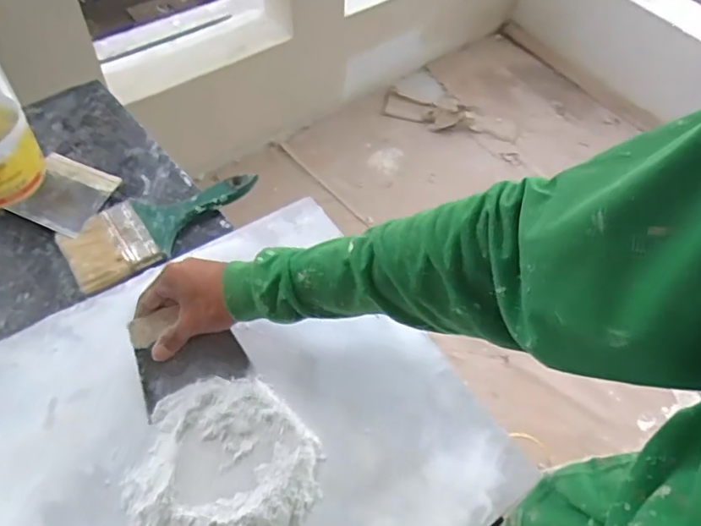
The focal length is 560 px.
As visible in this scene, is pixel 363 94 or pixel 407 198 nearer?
pixel 407 198

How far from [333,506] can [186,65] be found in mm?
1501

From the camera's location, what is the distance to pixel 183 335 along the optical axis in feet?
1.71

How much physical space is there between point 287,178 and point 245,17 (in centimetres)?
48.0

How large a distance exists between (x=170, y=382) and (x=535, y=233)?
368 millimetres

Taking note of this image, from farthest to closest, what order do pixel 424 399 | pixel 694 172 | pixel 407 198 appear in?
pixel 407 198 → pixel 424 399 → pixel 694 172

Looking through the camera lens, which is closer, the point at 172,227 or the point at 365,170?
the point at 172,227

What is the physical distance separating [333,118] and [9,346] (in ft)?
5.04

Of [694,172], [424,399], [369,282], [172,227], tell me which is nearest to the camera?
[694,172]

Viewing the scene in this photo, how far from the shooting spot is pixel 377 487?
516 mm

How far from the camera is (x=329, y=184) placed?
179.3cm

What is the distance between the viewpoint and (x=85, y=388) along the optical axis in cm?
55.1

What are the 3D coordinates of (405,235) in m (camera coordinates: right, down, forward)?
(0.043, -0.022, 0.443)

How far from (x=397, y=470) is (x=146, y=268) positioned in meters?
0.34

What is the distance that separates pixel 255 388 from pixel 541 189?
332 mm

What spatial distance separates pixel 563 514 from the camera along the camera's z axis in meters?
0.43

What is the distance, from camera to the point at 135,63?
1642 millimetres

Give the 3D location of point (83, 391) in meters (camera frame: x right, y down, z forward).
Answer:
(-0.261, 0.125, 0.549)

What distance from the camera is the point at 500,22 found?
2175 millimetres

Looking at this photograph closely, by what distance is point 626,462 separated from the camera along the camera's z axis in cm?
44.0

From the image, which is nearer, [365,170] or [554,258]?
[554,258]

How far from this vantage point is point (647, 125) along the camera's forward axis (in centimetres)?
198.6

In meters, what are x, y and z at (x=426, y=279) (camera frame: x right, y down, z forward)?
(0.059, 0.013, 0.434)
